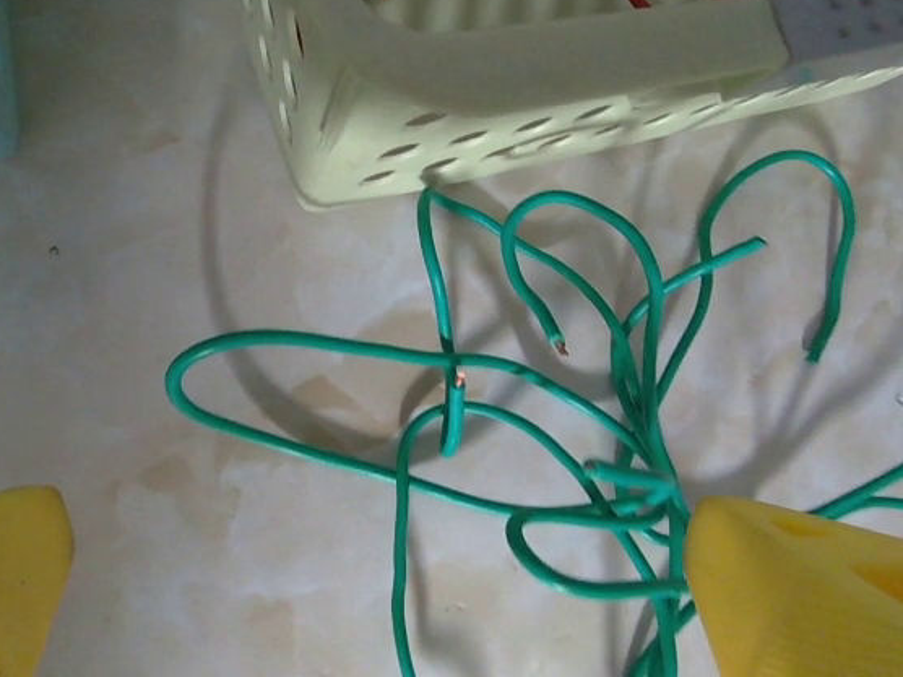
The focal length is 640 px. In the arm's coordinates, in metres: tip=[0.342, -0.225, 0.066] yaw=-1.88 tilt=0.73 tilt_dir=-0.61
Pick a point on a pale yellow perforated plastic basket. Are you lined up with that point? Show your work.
Pale yellow perforated plastic basket: at (504, 59)
Spot straight below the gripper: (317, 499)
Gap right in the image ≈ 0.005 m
Gap up in the image ≈ 0.055 m
Image right, in the arm's axes = (cos(yaw), sin(yaw)) = (cos(-1.88), sin(-1.88)) = (-0.304, -0.953)
Image up, in the arm's axes = (-sin(yaw), cos(yaw)) = (0.953, -0.304)
Move = gap right × image right + gap up × image up = 0.005 × (-0.304, -0.953) + 0.055 × (0.953, -0.304) = (0.051, -0.021) m
Goal = tip + move = (0.342, -0.225) + (0.051, -0.021) = (0.393, -0.246) m
Distance to move = √(0.051² + (-0.021)²) = 0.055 m
Lined up (within 0.02 m)? 0.055 ≥ 0.02, so no
